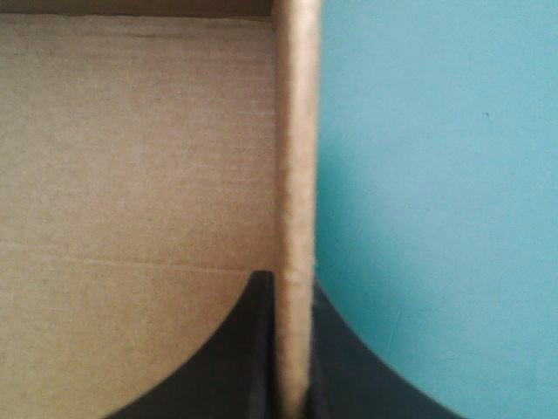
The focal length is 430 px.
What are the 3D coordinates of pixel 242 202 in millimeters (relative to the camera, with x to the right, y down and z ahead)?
(-14, 5, 167)

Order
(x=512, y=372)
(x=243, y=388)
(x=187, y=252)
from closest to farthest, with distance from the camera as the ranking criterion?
1. (x=243, y=388)
2. (x=187, y=252)
3. (x=512, y=372)

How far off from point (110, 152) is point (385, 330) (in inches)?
6.84

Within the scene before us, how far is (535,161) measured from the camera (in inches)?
9.46

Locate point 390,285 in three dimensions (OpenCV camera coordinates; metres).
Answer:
(0.064, 0.055, 0.246)

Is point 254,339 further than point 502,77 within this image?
No

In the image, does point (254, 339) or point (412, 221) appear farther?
point (412, 221)

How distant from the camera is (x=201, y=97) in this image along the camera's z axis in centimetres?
16.5

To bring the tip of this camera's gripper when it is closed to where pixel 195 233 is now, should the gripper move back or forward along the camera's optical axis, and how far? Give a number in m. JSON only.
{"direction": "forward", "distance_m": 0.046}

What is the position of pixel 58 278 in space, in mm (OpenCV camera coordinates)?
(-87, 36, 173)

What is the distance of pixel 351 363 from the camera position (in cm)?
7.6

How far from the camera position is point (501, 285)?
0.235 metres

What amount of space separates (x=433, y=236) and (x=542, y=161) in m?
0.072

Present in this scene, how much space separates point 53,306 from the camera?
174 millimetres

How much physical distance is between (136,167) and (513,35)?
0.223m

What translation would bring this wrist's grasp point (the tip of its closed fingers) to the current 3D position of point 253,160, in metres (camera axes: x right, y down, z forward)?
(-0.011, -0.043, 0.044)

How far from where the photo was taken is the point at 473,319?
0.772 ft

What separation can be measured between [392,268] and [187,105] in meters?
0.151

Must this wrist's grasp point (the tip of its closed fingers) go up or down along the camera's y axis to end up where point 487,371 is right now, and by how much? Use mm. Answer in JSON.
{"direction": "down", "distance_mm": 65}

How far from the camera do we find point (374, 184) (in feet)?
0.840

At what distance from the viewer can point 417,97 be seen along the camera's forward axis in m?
0.258

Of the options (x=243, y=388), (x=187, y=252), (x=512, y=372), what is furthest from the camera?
(x=512, y=372)

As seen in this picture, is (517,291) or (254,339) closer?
(254,339)

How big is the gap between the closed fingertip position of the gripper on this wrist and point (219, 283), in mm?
54

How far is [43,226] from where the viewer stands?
171 millimetres

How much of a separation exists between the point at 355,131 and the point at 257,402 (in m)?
0.217

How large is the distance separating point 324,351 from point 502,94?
0.223 metres
